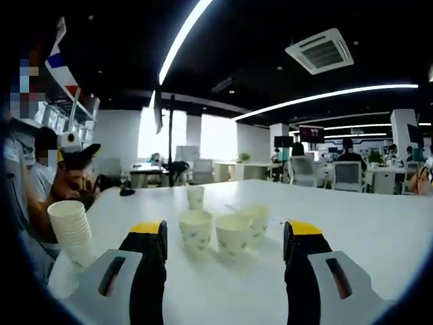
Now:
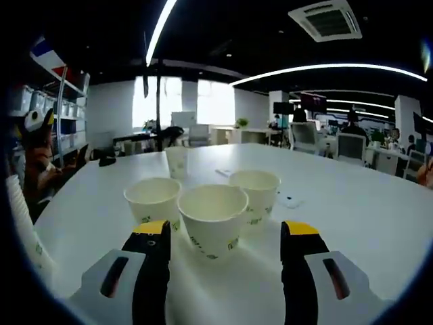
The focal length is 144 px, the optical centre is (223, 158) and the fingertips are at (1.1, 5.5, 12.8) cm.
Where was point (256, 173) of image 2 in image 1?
[260, 206]
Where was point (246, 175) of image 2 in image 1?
[252, 209]
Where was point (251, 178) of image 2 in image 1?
[257, 209]
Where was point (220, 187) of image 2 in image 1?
[234, 216]
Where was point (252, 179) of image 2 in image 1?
[258, 210]
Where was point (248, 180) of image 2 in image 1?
[254, 212]
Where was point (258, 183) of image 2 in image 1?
[262, 212]
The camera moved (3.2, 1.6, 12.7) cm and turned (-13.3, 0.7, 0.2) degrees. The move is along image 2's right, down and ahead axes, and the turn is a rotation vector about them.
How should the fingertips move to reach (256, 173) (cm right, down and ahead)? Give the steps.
Match in image 1: (260, 206)
Lens distortion: small
Without the rotation = (260, 206) rotated by (13.3, -0.7, -0.2) degrees = (257, 171)
Disparity in y = 171 - 173 = -2 px, too small to triangulate
Depth ~ 20.8 cm
Right of the camera ~ 4.9 cm
Down from the camera ~ 2.3 cm
Offset = (right, down, depth) - fingertips = (4.9, 2.3, 20.8) - (1.1, 5.5, 12.8) = (3.8, -3.2, 8.0) cm
Would the fingertips close on that exact spot? no
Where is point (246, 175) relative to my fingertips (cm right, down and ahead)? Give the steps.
Match in image 1: (252, 209)
Lens distortion: small
Without the rotation = (252, 209) rotated by (13.3, -0.7, -0.2) degrees = (249, 173)
Disparity in x = 249 - 246 = 3 px, too small to triangulate
Depth ~ 20.5 cm
Right of the camera = (x - centre x) * depth / focal length = (246 - 223) * 20.5 / 144 = 3.3 cm
Down from the camera = (y - centre y) * depth / focal length = (175 - 158) * 20.5 / 144 = 2.4 cm
Offset = (right, down, depth) - fingertips = (3.3, 2.4, 20.5) - (1.1, 5.5, 12.8) = (2.2, -3.1, 7.7) cm
Would the fingertips close on that exact spot? no
